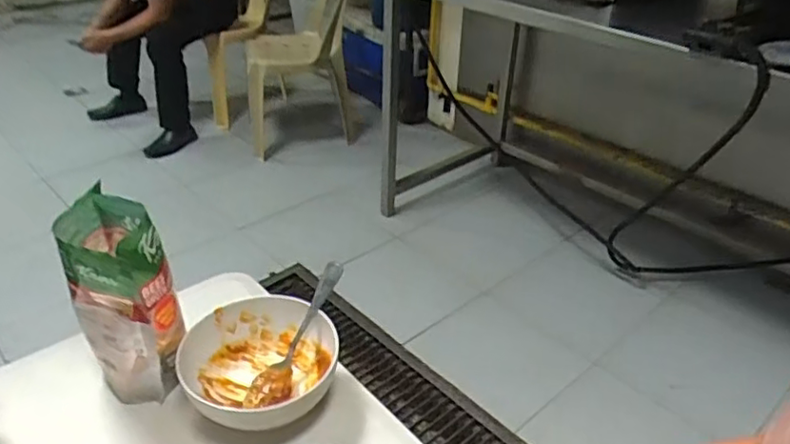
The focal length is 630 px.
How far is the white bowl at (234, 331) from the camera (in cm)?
66.2
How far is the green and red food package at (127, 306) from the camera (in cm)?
66.0
